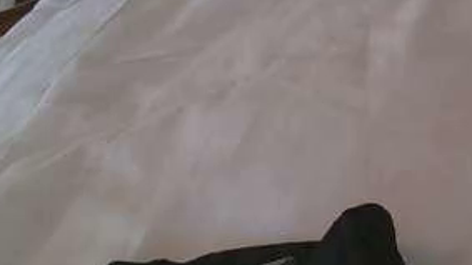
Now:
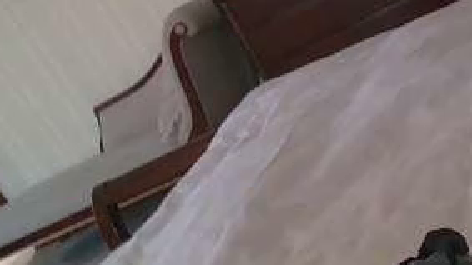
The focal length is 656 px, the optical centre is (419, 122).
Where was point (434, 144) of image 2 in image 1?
out of view
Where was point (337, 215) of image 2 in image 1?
[200, 68]
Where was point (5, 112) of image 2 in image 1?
out of view
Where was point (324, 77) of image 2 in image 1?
out of view
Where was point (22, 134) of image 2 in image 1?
out of view
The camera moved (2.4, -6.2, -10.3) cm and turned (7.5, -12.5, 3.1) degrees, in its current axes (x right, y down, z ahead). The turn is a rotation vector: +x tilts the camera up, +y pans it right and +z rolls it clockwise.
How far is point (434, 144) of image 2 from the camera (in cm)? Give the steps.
Same point in image 1: out of view, so can't triangulate
Depth ≈ 73.0 cm
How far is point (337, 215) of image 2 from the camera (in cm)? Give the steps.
Same point in image 1: (200, 68)
Lens distortion: small
With the camera's turn undone = (200, 68) rotated by (-7.5, 12.5, -3.1) degrees = (351, 162)
Parallax in y = 162 − 215 = -53 px
Pixels from centre = 162 − 122 = 40 px
Depth = (focal length × move down − pixels from centre × move ahead) / parallax = (656 × (-6.2) − 40 × (-10.3)) / (-53) = (-4067.2 − (-412)) / (-53) = -3655.2 / (-53) = 69.0 cm
